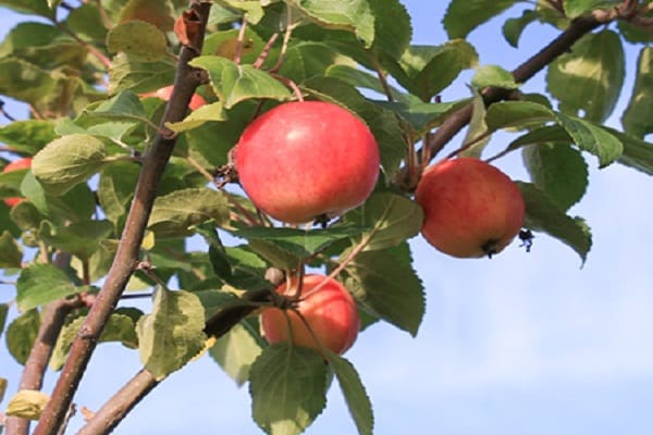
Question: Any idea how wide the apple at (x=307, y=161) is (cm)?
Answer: 6.5 cm.

